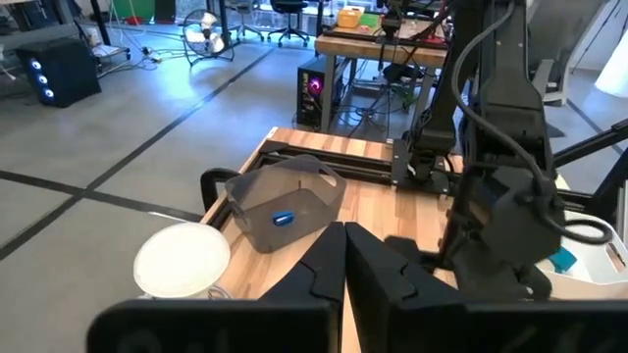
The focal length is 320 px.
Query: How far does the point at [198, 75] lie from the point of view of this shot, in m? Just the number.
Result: 3.58
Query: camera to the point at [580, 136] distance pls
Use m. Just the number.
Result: 2.76
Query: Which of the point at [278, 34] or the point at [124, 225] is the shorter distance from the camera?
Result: point at [124, 225]
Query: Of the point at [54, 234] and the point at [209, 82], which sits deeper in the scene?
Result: point at [209, 82]
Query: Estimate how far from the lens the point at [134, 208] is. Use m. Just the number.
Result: 1.82
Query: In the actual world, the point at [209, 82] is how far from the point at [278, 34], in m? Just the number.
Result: 2.04
